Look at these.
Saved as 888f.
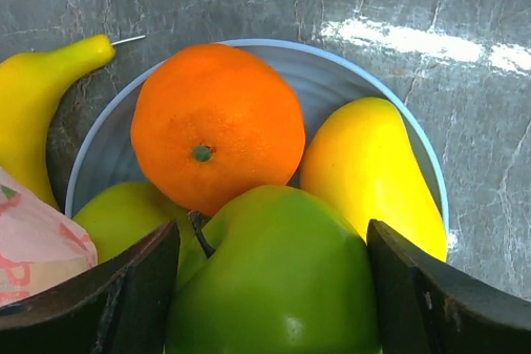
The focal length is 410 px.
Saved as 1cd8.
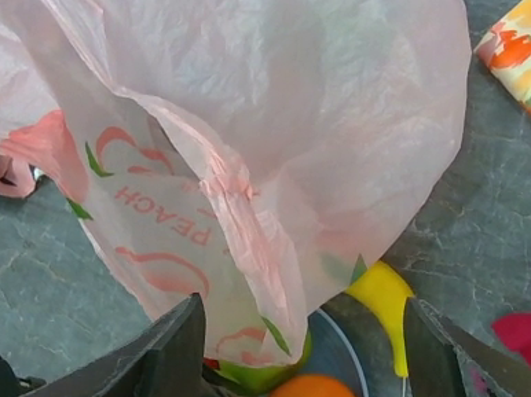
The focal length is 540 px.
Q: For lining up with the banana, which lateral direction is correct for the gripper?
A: Right
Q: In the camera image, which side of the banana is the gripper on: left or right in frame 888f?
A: Right
